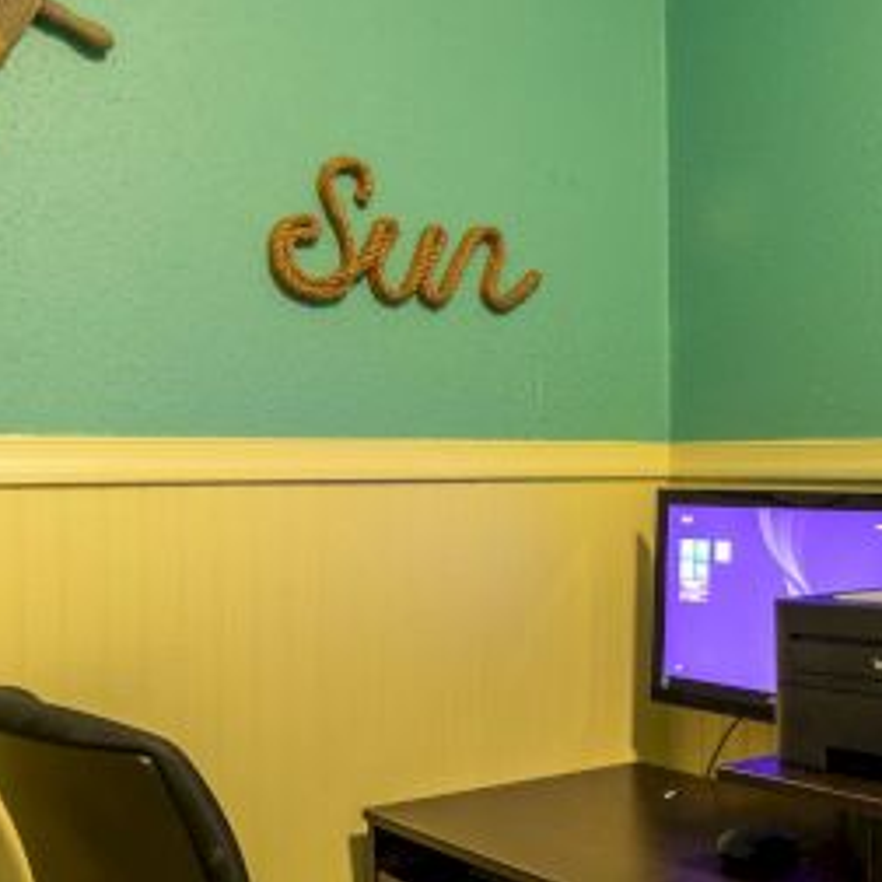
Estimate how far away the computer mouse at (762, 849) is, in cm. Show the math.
Endpoints: (715, 850), (799, 855)
Real span ~ 10.5 cm
Span in the image = sqrt((799 - 715)**2 + (855 - 850)**2) = 84 px
Focal length ~ 1350 px
Depth = focal length * real span / span in the image = 1350 * 10.5 / 84 = 168.8 cm
